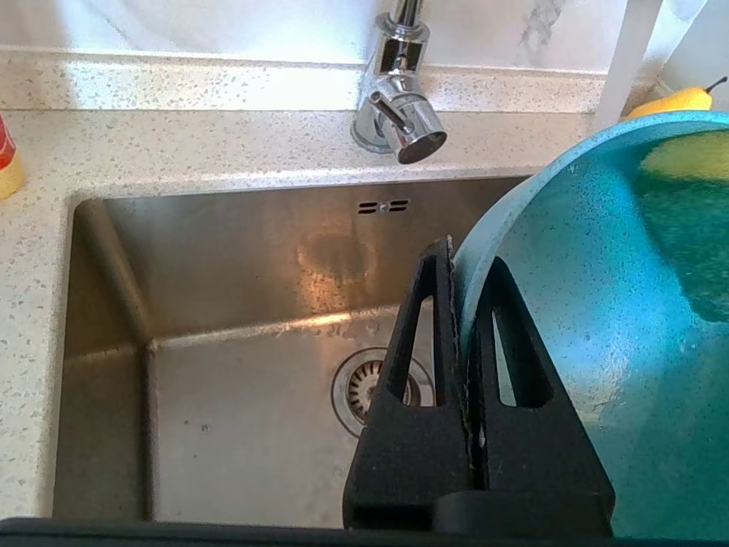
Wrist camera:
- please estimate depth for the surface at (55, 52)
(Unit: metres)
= 0.387
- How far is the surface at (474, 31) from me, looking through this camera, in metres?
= 0.463
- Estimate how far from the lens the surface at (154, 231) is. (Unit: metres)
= 0.419
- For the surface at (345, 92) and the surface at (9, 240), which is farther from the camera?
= surface at (345, 92)
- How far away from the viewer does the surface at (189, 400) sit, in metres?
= 0.516
